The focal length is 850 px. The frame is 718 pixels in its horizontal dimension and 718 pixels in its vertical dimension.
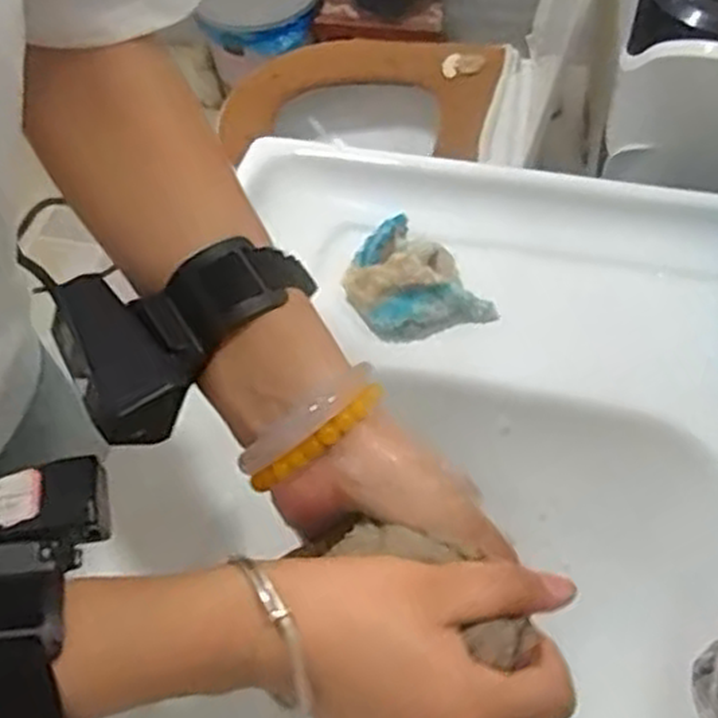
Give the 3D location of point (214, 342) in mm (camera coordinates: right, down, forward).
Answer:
(-56, -8, 342)

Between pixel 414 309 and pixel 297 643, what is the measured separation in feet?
0.866

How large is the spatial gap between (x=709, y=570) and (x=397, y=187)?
312 mm

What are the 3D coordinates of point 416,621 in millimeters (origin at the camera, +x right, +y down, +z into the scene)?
(21, 89, 302)

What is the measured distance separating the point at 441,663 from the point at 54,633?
12.6cm

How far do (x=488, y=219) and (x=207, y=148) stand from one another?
26.8cm

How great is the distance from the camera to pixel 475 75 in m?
1.269

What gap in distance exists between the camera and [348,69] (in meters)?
1.340

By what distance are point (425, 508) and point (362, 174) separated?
31.5 centimetres

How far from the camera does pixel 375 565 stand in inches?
12.30

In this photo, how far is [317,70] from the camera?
4.391 ft

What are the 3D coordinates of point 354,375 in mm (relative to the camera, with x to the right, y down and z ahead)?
(-1, 5, 342)

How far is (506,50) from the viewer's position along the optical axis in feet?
4.118

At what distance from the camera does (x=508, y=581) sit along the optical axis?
320 millimetres

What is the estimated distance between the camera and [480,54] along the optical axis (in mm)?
1270

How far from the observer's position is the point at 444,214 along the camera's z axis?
1.919ft

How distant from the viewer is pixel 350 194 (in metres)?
0.587

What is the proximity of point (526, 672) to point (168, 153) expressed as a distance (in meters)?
0.245
